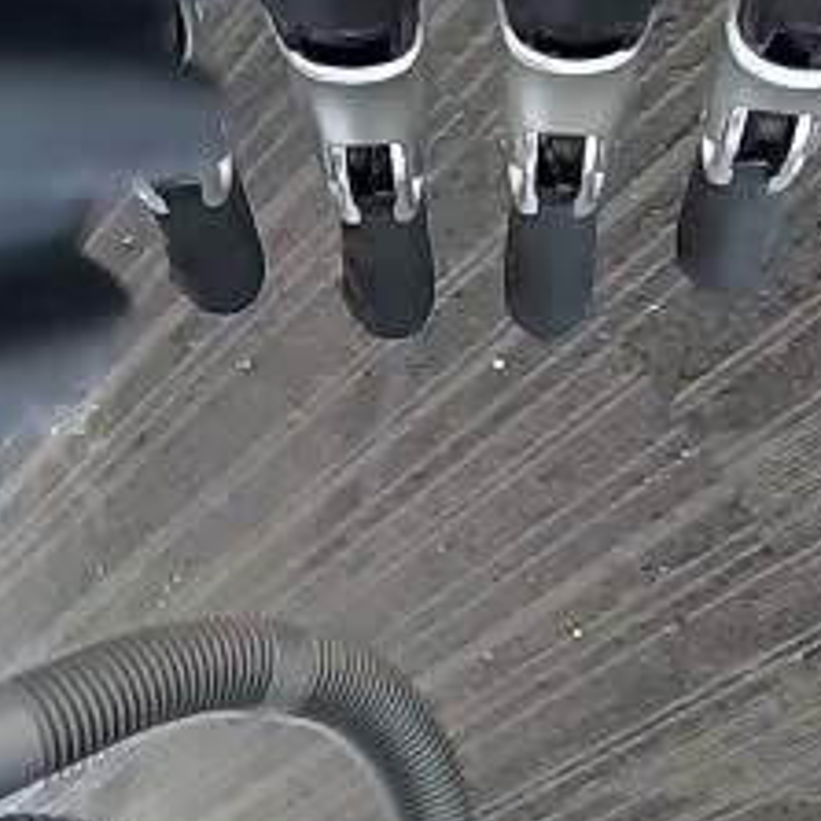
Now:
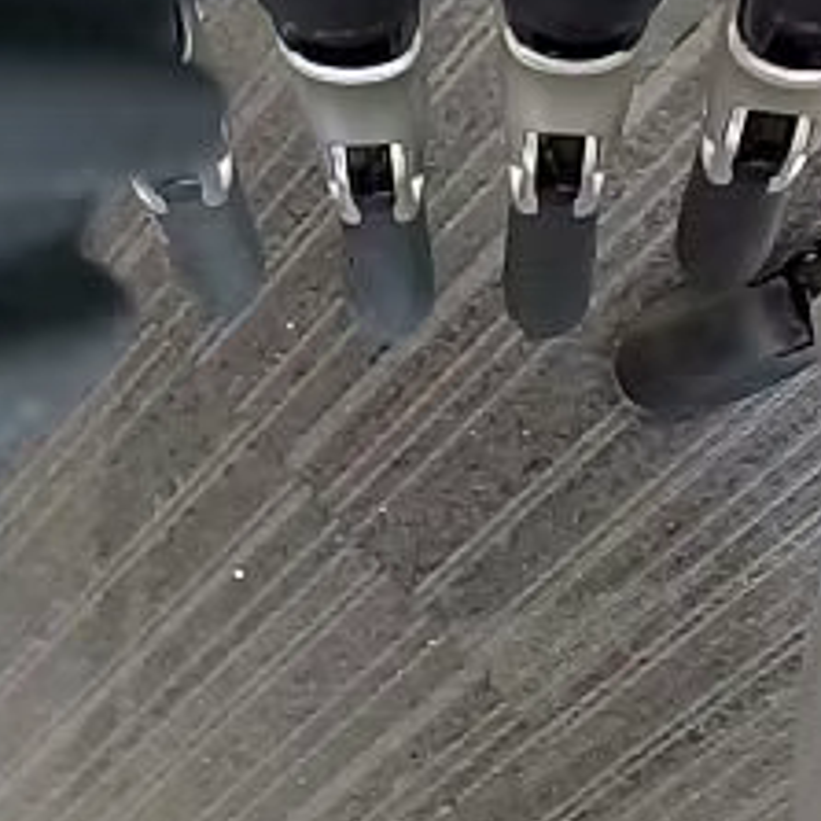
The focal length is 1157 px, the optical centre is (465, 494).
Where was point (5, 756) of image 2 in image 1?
[251, 520]
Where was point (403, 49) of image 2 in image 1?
on the gripper
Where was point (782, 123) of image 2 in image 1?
on the gripper
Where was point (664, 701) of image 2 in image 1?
out of view
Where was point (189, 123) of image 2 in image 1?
on the gripper
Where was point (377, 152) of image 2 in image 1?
on the gripper
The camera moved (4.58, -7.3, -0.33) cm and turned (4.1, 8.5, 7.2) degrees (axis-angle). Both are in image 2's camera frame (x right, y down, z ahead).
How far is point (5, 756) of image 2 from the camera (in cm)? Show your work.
Same point in image 1: (251, 520)
Lens distortion: small
Without the rotation = (251, 520) rotated by (-4.1, -8.5, -7.2) degrees = (76, 645)
Shift in y = 645 − 756 = -111 px
Pixels from centre = 645 − 494 = 151 px
Depth = (focal length × move down − pixels from centre × move ahead) ÷ shift = (1157 × (-7.3) − 151 × (-0.33)) ÷ (-111) = (-8446.1 − (-49.83)) ÷ (-111) = -8396.27 ÷ (-111) = 75.6 cm
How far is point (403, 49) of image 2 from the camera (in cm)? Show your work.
Same point in image 1: it moves with the camera, so can't triangulate
Depth by eye ≈ 14.4 cm
